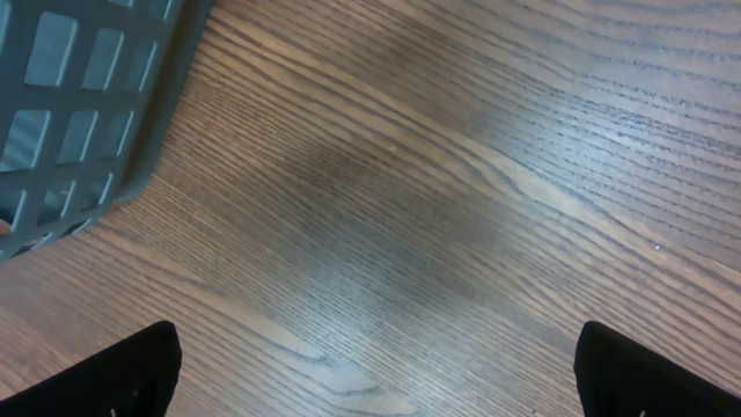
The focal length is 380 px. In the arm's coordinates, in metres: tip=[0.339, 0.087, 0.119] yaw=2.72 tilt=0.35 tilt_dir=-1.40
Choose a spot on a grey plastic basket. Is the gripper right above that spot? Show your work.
Grey plastic basket: at (83, 151)
Going straight down, the gripper lands at: (415, 231)
Offset right in the picture: about -0.150 m
Offset up in the picture: about 0.046 m
Picture right, in the arm's axes = (cos(yaw), sin(yaw)) = (cos(2.72), sin(2.72)) = (-0.912, 0.409)
Picture up, in the arm's axes = (-sin(yaw), cos(yaw)) = (-0.409, -0.912)
Move = offset right * picture right + offset up * picture up = -0.150 * (-0.912, 0.409) + 0.046 * (-0.409, -0.912) = (0.118, -0.103) m
New position = tip + move = (0.339, 0.087) + (0.118, -0.103) = (0.457, -0.016) m
Distance to move = sqrt(0.118^2 + (-0.103)^2) = 0.157 m
Lined up (within 0.02 m)? 0.157 >= 0.02, so no
